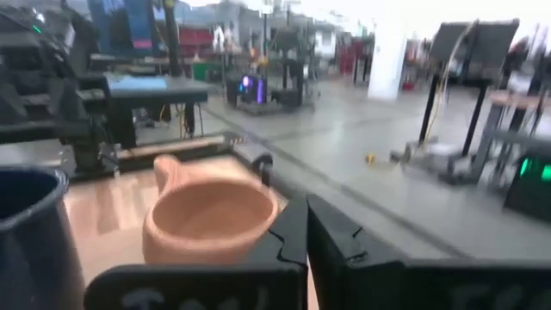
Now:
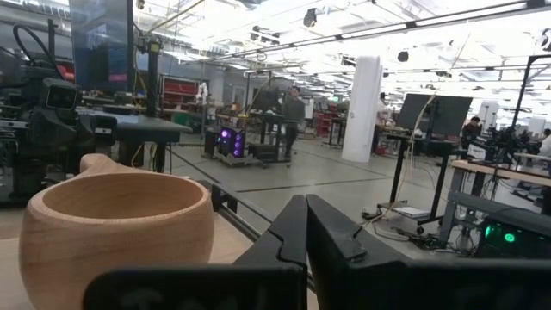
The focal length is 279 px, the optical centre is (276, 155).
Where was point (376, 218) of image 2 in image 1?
[405, 158]
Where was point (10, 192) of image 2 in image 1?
[75, 167]
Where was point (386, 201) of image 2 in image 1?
[415, 139]
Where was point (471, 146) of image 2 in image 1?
[514, 73]
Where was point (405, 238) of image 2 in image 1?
[435, 175]
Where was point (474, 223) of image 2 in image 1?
[510, 159]
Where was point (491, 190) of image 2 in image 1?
[532, 124]
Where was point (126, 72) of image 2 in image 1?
[149, 37]
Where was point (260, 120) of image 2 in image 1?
[281, 63]
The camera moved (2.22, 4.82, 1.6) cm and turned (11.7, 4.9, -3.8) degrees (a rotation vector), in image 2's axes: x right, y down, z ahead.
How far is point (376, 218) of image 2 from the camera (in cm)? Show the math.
In image 1: (405, 158)
Lens distortion: small
Without the rotation = (405, 158) rotated by (-11.7, -4.9, 3.8) degrees = (378, 223)
Parallax in y = 223 - 218 = 5 px, too small to triangulate
Estimated depth ≈ 291.9 cm
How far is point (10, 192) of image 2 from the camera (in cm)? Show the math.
In image 1: (75, 167)
Lens distortion: small
Without the rotation = (75, 167) rotated by (-11.7, -4.9, 3.8) degrees = (28, 213)
Parallax in y = 213 - 192 = 21 px
Pixels from centre = 213 - 155 = 58 px
Depth = (focal length * move down - pixels from centre * move ahead) / parallax = (279 * 4.82 - 58 * 1.6) / 21 = (1344.78 - 92.8) / 21 = 1251.98 / 21 = 59.6 cm
